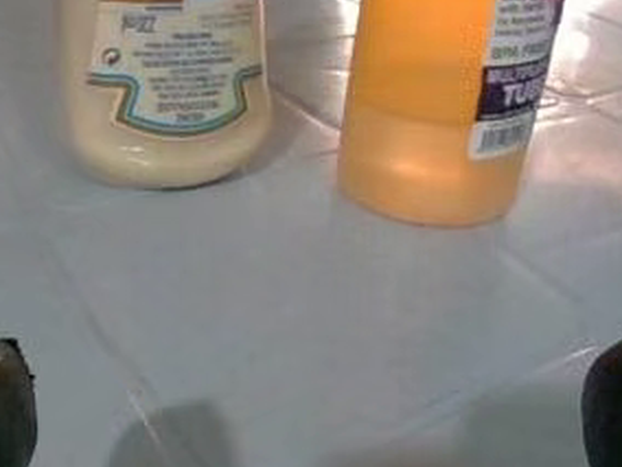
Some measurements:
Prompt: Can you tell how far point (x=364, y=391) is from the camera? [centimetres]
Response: Approximately 17.5 centimetres.

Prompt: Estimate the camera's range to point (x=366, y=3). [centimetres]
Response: Looks like 23.1 centimetres.

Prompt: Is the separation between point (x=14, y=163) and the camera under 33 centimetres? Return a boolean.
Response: True

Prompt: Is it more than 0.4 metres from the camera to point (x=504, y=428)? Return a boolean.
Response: False

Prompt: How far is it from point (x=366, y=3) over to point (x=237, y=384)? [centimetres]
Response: Somewhere around 10.7 centimetres.

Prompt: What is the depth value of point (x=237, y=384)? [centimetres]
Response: I'd estimate 17.4 centimetres.

